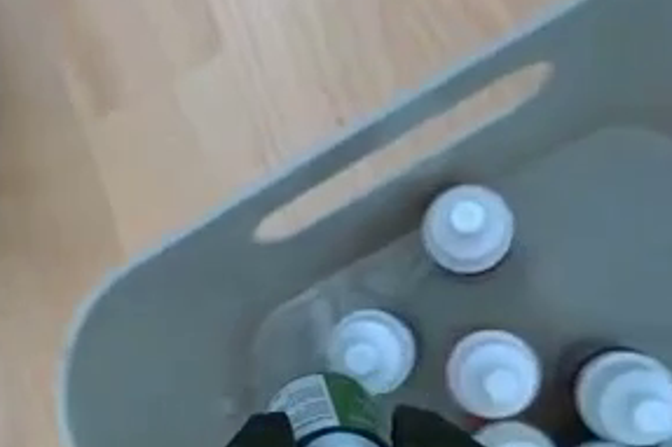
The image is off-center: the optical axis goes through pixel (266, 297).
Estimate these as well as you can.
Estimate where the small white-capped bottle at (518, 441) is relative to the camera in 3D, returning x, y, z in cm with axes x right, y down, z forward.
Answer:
(4.8, 2.7, 14.3)
